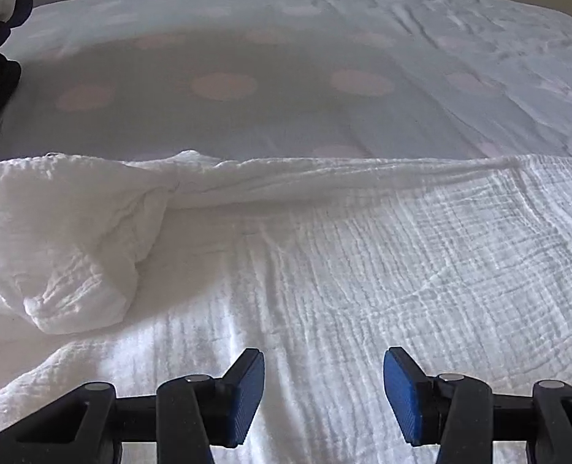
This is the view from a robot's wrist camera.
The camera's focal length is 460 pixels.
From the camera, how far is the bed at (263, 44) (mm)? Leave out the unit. 572
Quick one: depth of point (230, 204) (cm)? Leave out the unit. 27.9
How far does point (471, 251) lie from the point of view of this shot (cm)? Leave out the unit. 27.9
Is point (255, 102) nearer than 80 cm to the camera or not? Yes.
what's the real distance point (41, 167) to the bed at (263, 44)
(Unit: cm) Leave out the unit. 42.7
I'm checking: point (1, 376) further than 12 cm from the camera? Yes.
